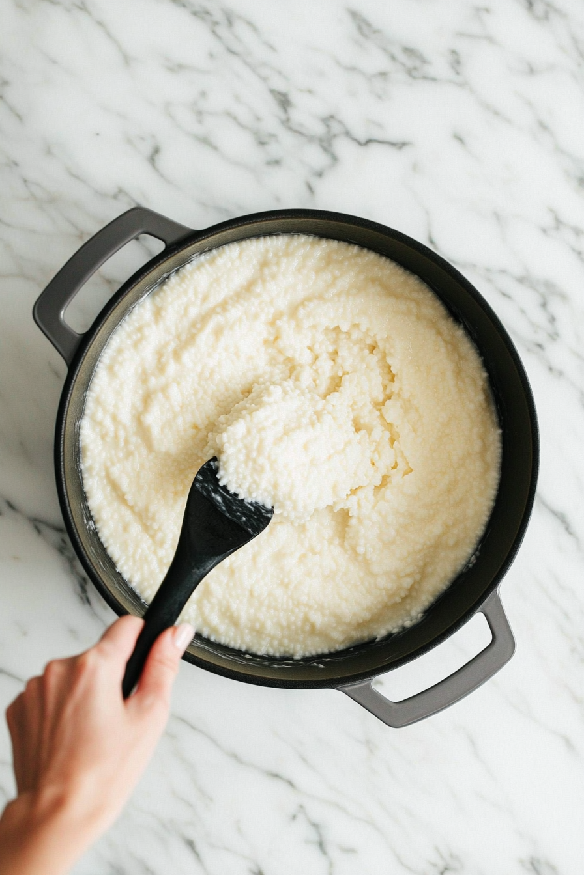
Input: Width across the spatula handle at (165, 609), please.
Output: 0.6 in
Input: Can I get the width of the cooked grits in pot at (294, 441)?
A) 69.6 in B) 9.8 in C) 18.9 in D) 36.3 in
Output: B
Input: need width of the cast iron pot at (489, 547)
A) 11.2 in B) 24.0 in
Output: A
